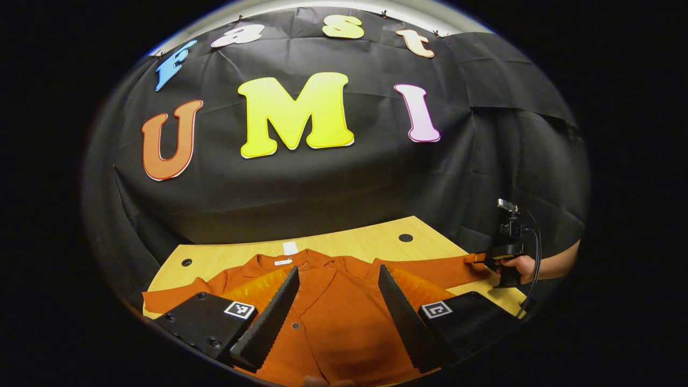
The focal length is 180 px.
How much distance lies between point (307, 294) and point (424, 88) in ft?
3.165

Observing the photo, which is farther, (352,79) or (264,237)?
(264,237)

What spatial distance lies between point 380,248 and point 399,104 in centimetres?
61.4

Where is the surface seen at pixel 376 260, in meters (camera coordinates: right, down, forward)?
(0.102, 0.217, 0.480)

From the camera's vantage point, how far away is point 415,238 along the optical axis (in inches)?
23.45

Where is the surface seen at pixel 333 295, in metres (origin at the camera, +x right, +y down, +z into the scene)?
(-0.023, 0.276, 0.361)

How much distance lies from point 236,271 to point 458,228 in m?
1.137

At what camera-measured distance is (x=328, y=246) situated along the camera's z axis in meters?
0.587

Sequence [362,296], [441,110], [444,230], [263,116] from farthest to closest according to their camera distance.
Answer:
[444,230] → [441,110] → [263,116] → [362,296]

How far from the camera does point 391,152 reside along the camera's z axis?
1.968ft

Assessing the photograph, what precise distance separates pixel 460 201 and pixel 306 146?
852 mm

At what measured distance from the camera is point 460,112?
0.642 meters

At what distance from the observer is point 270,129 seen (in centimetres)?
47.4

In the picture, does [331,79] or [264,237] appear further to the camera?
[264,237]

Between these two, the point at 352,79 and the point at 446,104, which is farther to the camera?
the point at 446,104

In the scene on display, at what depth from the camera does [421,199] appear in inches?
28.60

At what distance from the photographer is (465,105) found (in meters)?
0.640

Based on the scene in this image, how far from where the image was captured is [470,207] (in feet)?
2.611

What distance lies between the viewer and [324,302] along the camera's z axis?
338 millimetres

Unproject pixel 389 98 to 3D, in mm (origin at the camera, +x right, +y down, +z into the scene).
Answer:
(178, -426, 537)

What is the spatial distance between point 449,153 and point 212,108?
1.007 meters

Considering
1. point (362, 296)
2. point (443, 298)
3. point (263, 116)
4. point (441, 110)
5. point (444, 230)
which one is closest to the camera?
point (443, 298)

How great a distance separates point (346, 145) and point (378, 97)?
25.7 cm
